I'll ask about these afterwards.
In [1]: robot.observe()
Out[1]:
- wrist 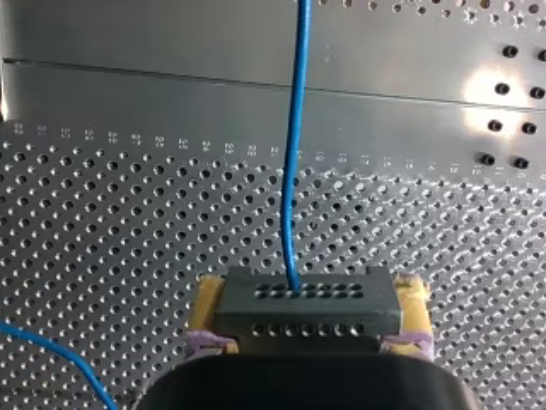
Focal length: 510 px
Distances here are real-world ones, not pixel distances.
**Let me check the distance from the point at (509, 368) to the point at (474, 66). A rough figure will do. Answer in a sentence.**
The segment joining the point at (509, 368) and the point at (474, 66) has a length of 0.27 meters.

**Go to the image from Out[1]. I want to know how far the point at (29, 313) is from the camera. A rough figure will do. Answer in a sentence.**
Looking through the camera, the point at (29, 313) is about 0.47 meters away.

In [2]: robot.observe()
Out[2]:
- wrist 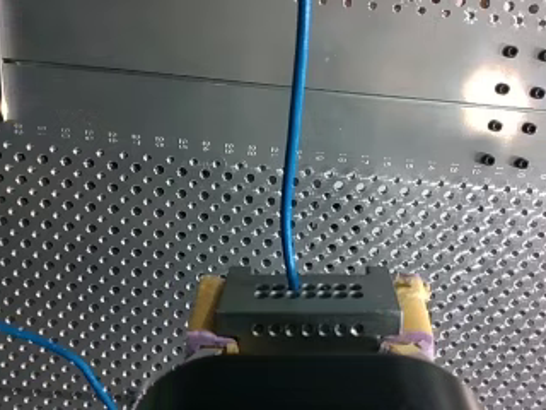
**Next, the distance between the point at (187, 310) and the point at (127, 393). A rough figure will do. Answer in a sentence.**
A string stretched from the point at (187, 310) to the point at (127, 393) would measure 0.11 meters.

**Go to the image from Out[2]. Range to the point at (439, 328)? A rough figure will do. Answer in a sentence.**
Along the camera's viewing axis, the point at (439, 328) is 0.45 meters out.

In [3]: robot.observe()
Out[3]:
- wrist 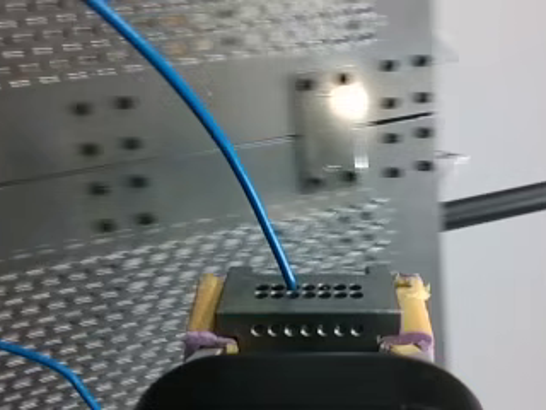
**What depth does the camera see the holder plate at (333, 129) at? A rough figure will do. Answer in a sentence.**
Seen from the camera, the holder plate at (333, 129) lies at a depth of 0.42 meters.

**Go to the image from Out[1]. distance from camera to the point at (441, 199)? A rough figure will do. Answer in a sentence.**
The depth of the point at (441, 199) is 0.42 meters.

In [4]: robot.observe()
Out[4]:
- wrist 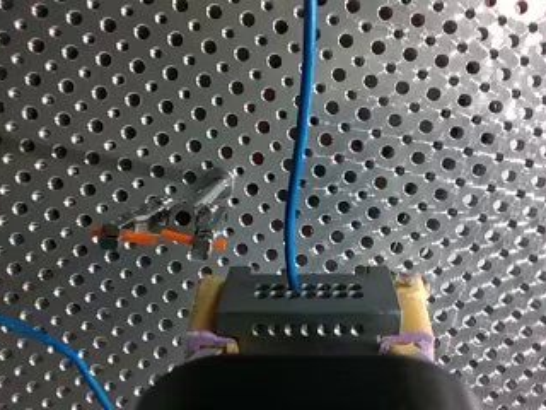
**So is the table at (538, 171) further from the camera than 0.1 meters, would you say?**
yes

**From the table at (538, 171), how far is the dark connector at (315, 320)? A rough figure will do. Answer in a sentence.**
The vector from the table at (538, 171) to the dark connector at (315, 320) has a length of 0.27 meters.

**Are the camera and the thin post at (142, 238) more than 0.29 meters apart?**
no

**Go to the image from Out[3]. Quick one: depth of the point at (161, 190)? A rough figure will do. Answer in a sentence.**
The camera is separated from the point at (161, 190) by 0.41 meters.

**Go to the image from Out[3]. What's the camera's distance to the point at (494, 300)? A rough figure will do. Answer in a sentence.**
The estimated depth of the point at (494, 300) from the camera is 0.49 meters.

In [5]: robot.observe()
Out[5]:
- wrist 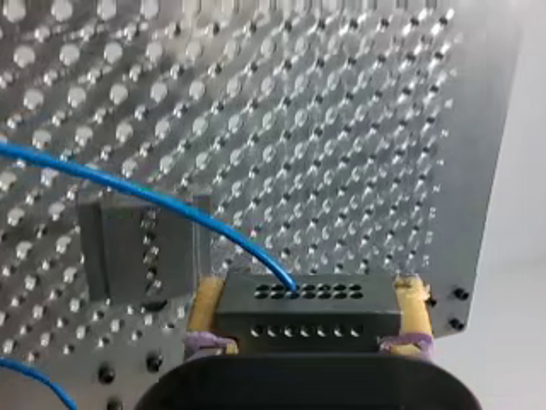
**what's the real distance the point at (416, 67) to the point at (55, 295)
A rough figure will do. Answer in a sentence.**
The point at (55, 295) lies at a distance from the point at (416, 67) of about 0.26 meters.

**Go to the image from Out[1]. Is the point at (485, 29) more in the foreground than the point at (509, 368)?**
yes

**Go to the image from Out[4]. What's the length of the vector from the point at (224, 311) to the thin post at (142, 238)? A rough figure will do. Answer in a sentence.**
A string stretched from the point at (224, 311) to the thin post at (142, 238) would measure 0.08 meters.

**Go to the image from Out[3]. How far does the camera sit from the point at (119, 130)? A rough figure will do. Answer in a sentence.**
Judging by eye, the point at (119, 130) is 0.40 meters from the camera.

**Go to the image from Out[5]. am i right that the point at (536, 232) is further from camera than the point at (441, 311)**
yes

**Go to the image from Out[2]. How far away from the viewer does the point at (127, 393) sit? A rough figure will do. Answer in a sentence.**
Along the camera's viewing axis, the point at (127, 393) is 0.48 meters out.

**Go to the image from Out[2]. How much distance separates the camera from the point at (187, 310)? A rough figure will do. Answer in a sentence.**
The point at (187, 310) sits 0.45 meters from the camera.

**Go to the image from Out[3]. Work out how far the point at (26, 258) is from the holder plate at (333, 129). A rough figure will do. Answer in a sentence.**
Measured in 3D, the distance from the point at (26, 258) to the holder plate at (333, 129) is 0.26 meters.

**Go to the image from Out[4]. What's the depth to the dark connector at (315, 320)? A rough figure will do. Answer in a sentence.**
Along the camera's viewing axis, the dark connector at (315, 320) is 0.10 meters out.

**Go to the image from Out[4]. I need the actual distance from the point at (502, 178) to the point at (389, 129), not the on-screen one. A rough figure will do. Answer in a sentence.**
Between the point at (502, 178) and the point at (389, 129), the distance is 0.08 meters.

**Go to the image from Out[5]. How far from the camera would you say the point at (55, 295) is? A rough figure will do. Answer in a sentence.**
Along the camera's viewing axis, the point at (55, 295) is 0.30 meters out.

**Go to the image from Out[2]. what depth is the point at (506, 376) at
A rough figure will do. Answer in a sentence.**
The estimated depth of the point at (506, 376) from the camera is 0.46 meters.

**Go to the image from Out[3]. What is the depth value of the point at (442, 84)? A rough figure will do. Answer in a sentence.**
Judging by eye, the point at (442, 84) is 0.45 meters from the camera.

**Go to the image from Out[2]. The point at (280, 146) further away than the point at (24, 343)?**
no

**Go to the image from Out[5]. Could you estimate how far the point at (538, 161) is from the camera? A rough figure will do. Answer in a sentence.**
The point at (538, 161) appears at a camera distance of 1.02 meters.

